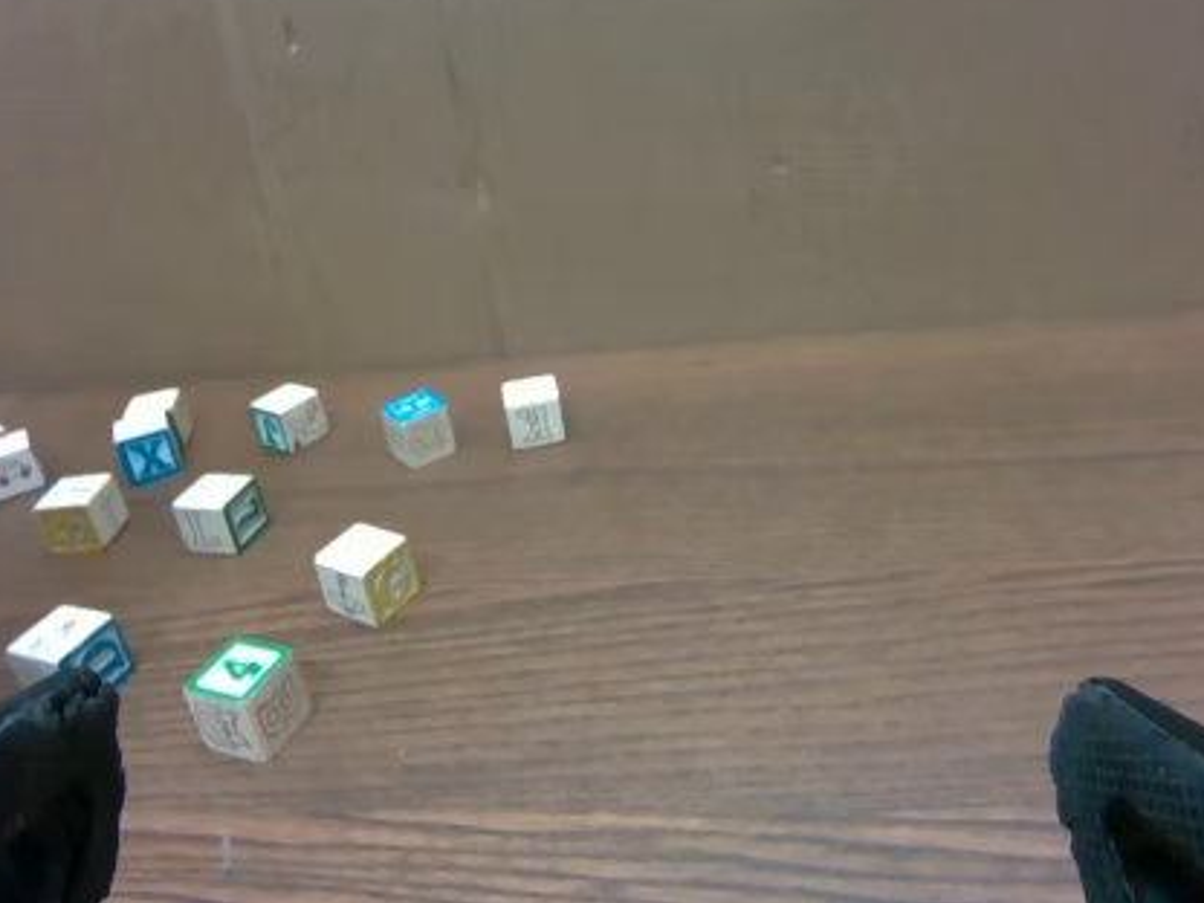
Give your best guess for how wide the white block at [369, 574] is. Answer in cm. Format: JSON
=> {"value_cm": 4.6}
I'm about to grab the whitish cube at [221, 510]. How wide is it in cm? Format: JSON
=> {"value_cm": 4.4}
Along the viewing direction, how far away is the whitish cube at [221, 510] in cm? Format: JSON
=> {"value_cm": 45.9}
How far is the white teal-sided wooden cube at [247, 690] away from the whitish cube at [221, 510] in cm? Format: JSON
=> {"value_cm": 14.6}
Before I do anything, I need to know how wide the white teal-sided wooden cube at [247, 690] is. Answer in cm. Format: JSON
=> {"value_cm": 4.5}
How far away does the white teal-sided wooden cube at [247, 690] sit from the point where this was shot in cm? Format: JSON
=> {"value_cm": 33.5}
